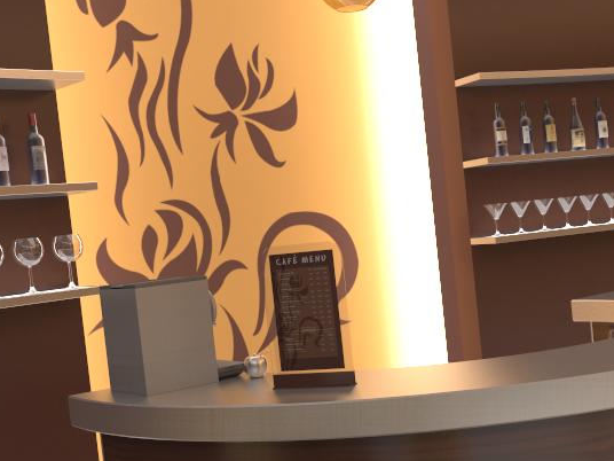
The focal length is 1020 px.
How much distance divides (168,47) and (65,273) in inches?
65.2

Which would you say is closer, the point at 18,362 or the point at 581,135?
the point at 18,362

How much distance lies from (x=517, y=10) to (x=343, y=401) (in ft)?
12.0

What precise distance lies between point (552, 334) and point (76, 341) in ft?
8.96

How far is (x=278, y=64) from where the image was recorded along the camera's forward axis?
19.3 ft

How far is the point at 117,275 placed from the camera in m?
5.32

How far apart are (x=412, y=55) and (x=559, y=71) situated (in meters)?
1.14

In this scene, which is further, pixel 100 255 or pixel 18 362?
pixel 100 255

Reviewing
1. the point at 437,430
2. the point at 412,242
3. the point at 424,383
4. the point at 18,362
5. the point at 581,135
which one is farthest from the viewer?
the point at 412,242

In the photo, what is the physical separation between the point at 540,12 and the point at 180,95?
2080mm

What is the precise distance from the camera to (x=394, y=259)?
20.4 feet

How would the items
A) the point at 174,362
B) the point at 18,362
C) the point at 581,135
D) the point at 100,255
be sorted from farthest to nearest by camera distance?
the point at 581,135 > the point at 100,255 > the point at 18,362 > the point at 174,362

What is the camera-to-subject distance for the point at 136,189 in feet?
17.7

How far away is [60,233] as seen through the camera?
4.38 meters

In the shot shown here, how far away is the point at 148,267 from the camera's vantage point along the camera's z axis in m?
5.41

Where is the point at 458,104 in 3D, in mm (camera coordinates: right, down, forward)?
(832, -687, 5548)

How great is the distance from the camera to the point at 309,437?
2672 mm

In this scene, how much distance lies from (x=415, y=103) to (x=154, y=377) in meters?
3.63

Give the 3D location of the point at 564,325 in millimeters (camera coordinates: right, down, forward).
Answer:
(1482, 544, 5748)

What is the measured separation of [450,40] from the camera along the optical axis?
18.2 feet

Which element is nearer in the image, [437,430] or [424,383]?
[437,430]

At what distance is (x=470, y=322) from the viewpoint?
18.5 feet

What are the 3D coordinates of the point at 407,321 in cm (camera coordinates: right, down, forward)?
(62, 56, 623)
